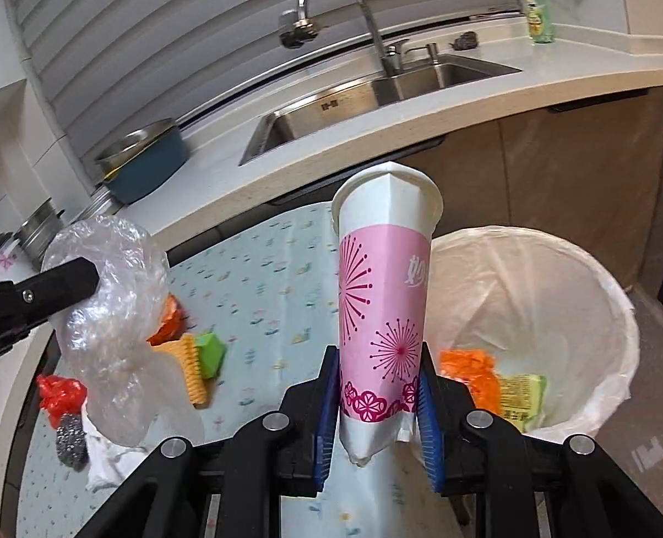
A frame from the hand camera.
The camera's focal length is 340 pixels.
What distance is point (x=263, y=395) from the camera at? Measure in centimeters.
I'd say 28.2 cm.
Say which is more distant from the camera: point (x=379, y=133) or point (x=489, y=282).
It's point (x=379, y=133).
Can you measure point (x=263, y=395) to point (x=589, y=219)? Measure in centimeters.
~77.2 cm
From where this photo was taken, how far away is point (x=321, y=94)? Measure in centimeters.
I'd say 89.4 cm.
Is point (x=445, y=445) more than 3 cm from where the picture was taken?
Yes
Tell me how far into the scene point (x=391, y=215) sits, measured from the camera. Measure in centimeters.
I'd say 9.2 cm.
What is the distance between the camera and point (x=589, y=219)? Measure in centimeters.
About 62.2 cm.
